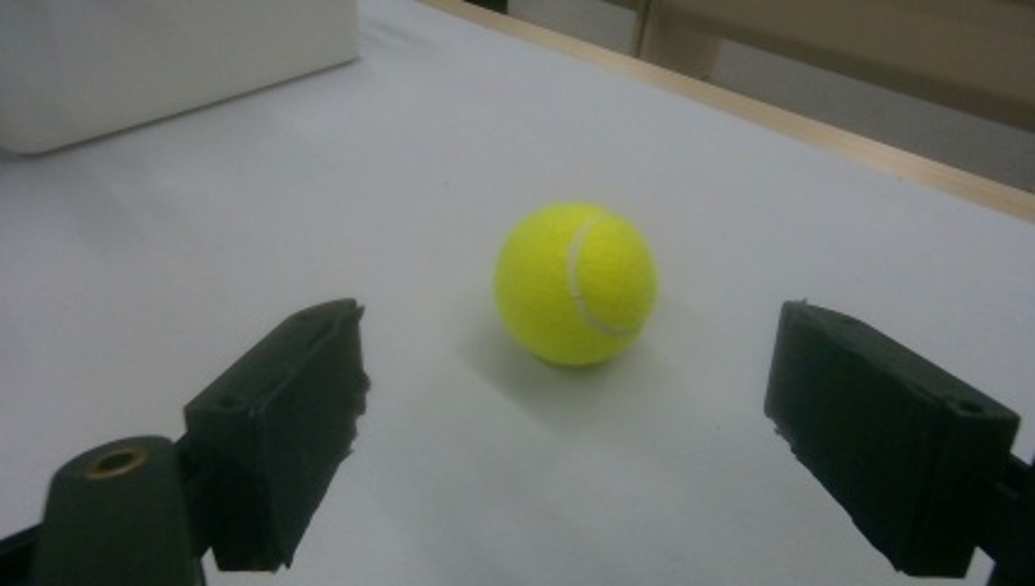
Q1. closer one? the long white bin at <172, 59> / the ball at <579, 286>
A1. ball

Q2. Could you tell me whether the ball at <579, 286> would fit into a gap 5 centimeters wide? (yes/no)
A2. No

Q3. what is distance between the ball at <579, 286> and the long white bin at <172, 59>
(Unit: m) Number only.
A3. 0.339

